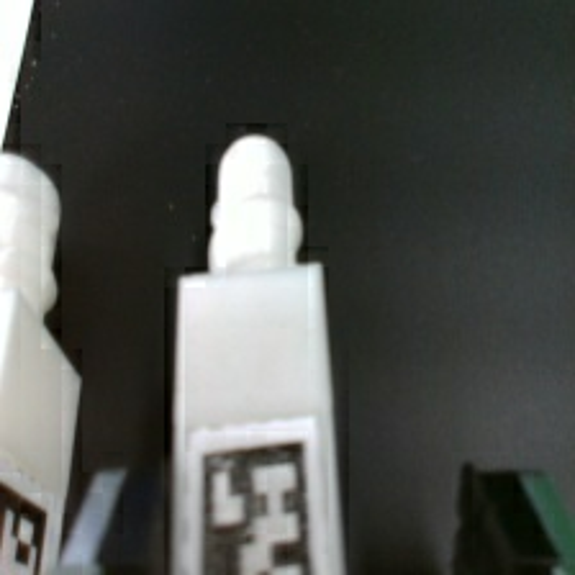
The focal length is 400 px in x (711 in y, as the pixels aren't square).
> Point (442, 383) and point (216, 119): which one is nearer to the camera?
Point (442, 383)
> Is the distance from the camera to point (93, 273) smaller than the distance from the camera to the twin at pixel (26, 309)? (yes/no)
No
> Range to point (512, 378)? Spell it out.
One hundred eleven millimetres
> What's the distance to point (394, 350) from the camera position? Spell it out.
One hundred thirteen millimetres
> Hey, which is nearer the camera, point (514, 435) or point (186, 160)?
Point (514, 435)
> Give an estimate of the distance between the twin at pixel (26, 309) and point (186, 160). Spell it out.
Fifty-five millimetres
